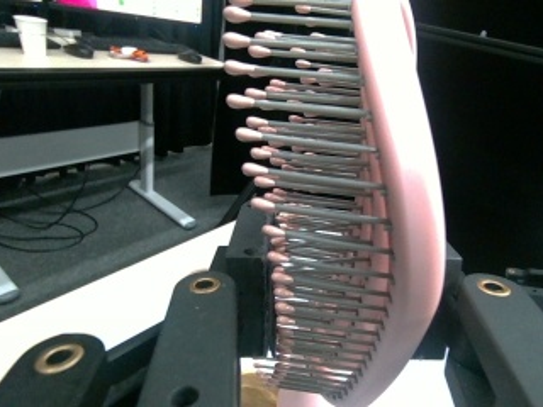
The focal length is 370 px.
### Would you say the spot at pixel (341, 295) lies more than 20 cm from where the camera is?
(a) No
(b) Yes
a

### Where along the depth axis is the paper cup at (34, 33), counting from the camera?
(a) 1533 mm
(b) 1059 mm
b

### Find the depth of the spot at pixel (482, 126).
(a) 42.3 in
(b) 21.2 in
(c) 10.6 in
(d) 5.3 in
a

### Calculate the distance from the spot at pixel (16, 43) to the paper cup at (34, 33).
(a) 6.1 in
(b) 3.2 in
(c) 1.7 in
b

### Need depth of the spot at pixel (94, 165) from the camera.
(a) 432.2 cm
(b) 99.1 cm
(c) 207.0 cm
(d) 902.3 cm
c

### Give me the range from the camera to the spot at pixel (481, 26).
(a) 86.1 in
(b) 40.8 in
b

